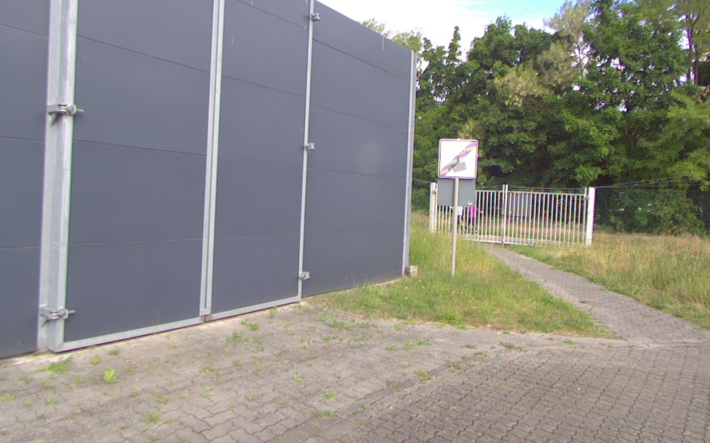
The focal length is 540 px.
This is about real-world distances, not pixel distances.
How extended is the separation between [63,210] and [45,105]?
0.81 metres

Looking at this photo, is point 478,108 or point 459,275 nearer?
point 459,275

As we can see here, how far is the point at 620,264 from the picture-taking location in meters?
11.7

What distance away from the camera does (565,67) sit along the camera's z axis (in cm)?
2624

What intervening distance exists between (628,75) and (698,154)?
479cm

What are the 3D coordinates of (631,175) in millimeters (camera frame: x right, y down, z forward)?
(13162, -2157, 26563)

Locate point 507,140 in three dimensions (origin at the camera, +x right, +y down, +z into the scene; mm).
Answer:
(7861, -4075, 28326)

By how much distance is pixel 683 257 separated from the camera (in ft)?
32.0

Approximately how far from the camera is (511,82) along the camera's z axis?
27633 millimetres

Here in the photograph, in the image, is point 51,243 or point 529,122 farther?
point 529,122

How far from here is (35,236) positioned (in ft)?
13.2

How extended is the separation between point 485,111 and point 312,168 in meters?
24.3

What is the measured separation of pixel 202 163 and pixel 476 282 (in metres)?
4.76

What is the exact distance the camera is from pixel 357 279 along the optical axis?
785cm

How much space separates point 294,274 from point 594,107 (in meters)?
24.0

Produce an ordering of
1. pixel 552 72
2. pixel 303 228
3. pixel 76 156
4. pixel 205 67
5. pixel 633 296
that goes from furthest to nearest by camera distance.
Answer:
1. pixel 552 72
2. pixel 633 296
3. pixel 303 228
4. pixel 205 67
5. pixel 76 156

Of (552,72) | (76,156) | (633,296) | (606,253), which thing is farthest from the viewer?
(552,72)

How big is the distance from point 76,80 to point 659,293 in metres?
8.65

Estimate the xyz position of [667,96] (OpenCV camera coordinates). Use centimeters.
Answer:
(1369, -533, 2430)

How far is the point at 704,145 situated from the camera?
25272mm

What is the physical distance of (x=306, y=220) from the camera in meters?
6.83

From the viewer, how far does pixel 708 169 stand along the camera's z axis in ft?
88.1
